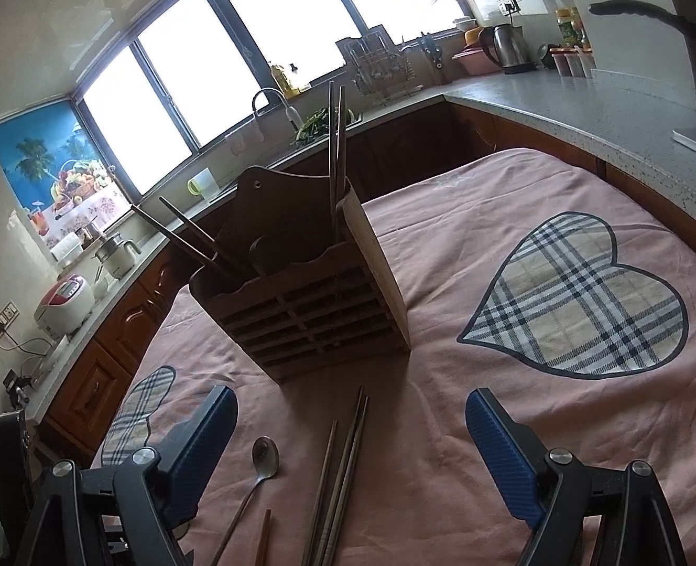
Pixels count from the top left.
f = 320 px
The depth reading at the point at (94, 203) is 168 cm.
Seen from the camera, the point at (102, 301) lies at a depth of 110 cm.
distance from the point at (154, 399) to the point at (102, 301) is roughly 106 cm
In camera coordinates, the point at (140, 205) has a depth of 195 cm.
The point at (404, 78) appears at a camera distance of 134 cm.
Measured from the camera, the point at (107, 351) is 93 cm away.
